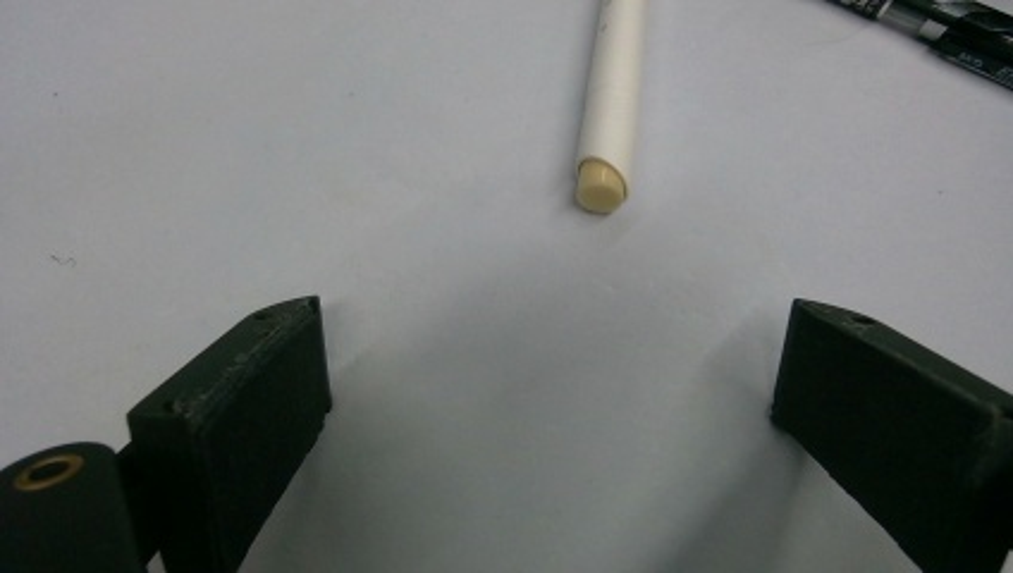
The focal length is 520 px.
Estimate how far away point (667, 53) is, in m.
0.146
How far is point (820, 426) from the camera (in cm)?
8.1
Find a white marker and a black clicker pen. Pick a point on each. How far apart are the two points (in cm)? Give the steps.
White marker: at (610, 101), depth ~ 12.7 cm
Black clicker pen: at (966, 29), depth ~ 14.0 cm
Offset across the image ~ 10.2 cm
Depth offset = 14.0 - 12.7 = 1.3 cm
Straight-line distance = sqrt(offset across the image**2 + depth offset**2) = sqrt(10.2**2 + 1.3**2) = 10.3 cm
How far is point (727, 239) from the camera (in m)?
0.120
